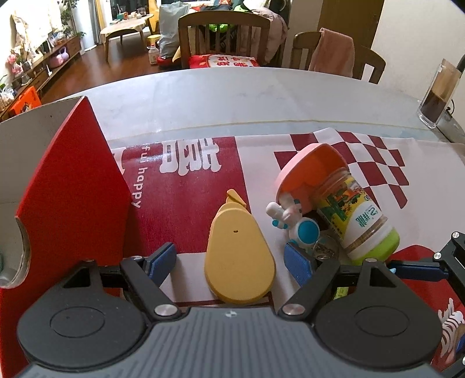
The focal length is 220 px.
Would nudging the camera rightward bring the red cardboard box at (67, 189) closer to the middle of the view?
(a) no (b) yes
a
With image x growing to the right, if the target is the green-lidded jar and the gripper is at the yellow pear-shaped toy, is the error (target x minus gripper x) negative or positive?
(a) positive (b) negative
a
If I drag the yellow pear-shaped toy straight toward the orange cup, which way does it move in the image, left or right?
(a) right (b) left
a
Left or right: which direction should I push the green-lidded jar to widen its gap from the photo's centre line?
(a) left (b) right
b
